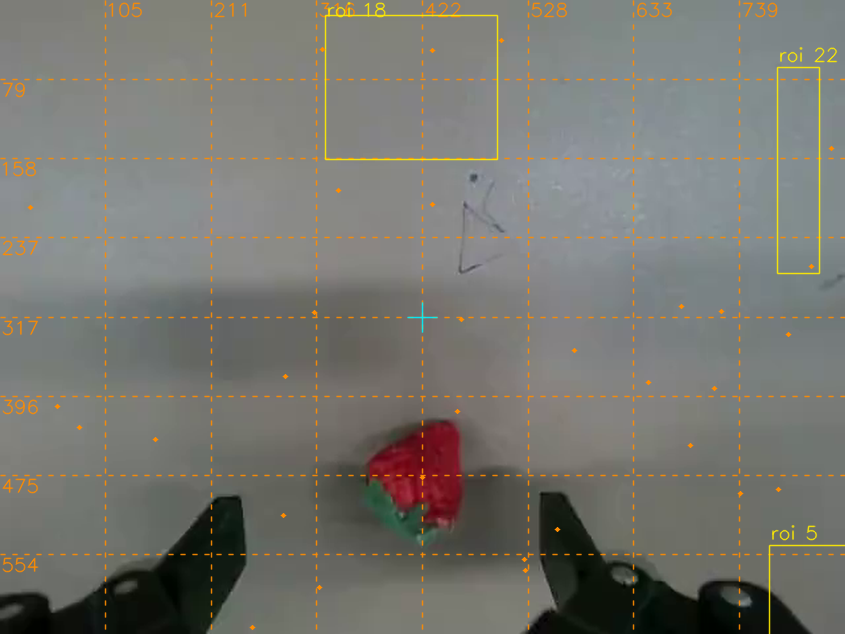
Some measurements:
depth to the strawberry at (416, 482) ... 6 in
